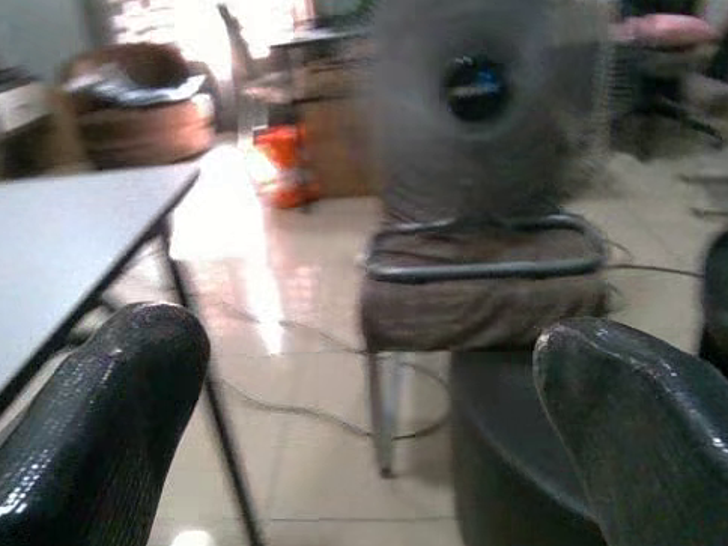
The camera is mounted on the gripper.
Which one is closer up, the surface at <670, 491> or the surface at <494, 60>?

the surface at <670, 491>

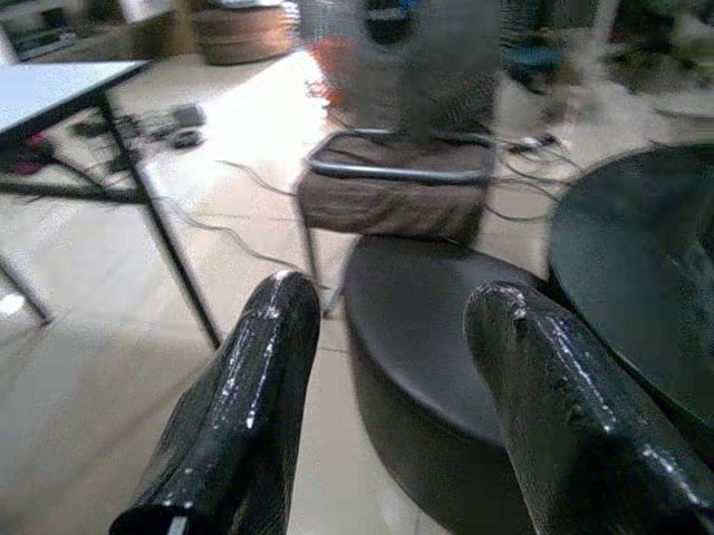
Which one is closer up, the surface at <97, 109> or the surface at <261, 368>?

the surface at <261, 368>

